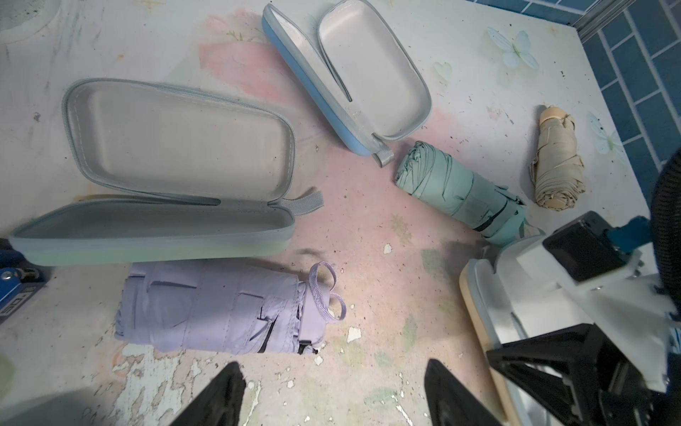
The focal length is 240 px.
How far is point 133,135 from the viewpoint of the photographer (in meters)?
0.23

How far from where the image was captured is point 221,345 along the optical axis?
0.589 feet

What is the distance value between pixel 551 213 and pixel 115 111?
1.836ft

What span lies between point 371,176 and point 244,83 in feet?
0.57

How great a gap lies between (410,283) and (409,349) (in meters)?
0.06

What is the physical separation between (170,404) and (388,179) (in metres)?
0.29

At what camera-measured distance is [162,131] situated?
0.23m

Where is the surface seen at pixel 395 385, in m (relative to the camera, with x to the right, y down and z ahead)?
(0.064, 0.148, 0.241)

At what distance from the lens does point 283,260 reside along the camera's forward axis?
0.24 metres

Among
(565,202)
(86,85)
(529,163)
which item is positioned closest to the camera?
(86,85)

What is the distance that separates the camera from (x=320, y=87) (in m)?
0.25

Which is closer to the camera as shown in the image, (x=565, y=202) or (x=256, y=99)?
(x=256, y=99)

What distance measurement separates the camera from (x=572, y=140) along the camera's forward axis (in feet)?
1.18

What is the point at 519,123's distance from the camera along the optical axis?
389 mm

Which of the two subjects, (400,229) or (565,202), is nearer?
(400,229)

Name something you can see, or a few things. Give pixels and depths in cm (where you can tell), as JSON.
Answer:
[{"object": "beige umbrella", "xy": [556, 166], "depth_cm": 33.8}, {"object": "blue sleeve", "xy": [368, 73], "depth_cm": 32.1}, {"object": "mint sleeve", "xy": [147, 247]}, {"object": "lilac umbrella", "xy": [214, 306], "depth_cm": 19.0}]

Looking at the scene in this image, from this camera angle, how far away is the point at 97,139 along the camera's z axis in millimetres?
217

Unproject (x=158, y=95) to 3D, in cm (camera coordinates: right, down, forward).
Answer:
(-17.6, -12.6, 24.1)
